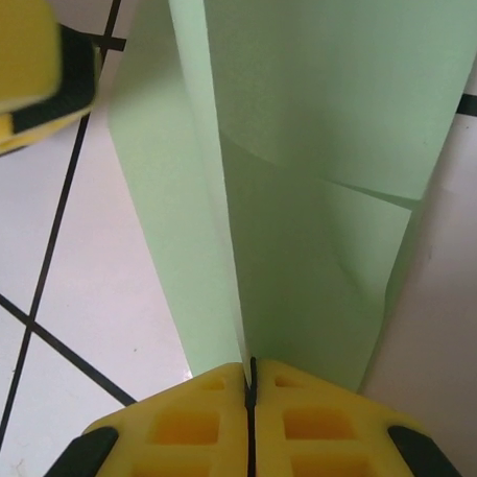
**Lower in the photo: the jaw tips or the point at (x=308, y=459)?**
The point at (x=308, y=459).

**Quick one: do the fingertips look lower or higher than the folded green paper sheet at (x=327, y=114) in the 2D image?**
Lower.

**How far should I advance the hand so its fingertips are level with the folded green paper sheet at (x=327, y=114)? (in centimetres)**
2.4 cm.

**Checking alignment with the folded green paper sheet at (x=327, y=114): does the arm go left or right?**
Right.

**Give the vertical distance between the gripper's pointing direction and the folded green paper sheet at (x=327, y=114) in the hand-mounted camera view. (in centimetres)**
5.5 cm up.

